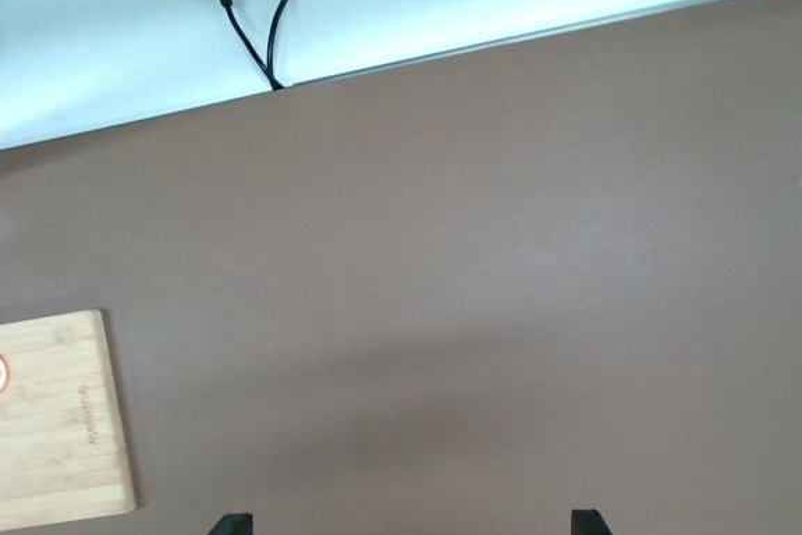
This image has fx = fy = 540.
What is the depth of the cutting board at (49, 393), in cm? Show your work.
Real size ~ 23.6 cm
Edges: (38, 319), (68, 520)
Apparent size = sqrt((68 - 38)**2 + (520 - 319)**2) = 203 px
Depth = focal length * real size / apparent size = 540 * 23.6 / 203 = 62.8 cm
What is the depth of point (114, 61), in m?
0.60
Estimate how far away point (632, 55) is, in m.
0.56
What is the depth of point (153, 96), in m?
0.60
